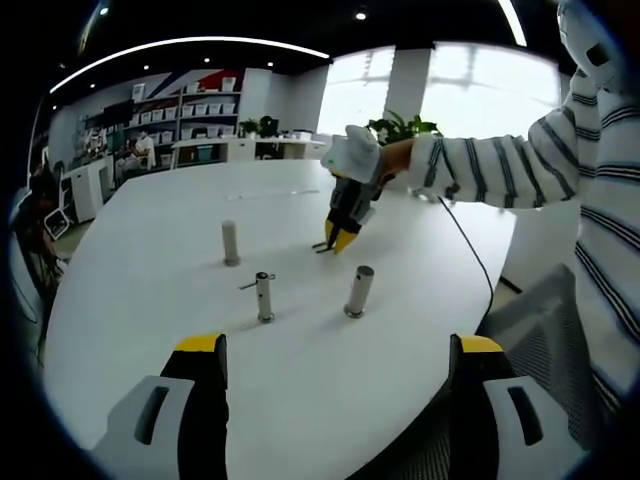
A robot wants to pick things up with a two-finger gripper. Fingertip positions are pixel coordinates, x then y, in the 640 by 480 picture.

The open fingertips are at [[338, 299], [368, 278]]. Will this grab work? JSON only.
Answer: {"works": true}

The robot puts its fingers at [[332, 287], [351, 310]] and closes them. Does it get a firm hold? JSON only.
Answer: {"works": false, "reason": "slips"}

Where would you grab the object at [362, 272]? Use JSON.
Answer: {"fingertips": [[337, 288], [379, 293]]}

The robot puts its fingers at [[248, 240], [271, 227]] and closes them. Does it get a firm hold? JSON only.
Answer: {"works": false, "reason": "misses"}

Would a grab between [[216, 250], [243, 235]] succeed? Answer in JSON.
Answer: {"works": true}

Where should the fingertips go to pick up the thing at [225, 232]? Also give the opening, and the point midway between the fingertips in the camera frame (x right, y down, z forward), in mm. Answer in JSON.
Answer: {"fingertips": [[216, 243], [243, 240]], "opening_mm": 41, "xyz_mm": [-151, -3, 281]}

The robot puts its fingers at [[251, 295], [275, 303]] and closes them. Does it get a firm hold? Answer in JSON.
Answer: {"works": true}

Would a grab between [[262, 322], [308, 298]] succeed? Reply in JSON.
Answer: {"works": false, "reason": "misses"}

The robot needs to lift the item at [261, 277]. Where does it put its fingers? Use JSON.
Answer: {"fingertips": [[240, 299], [288, 297]]}

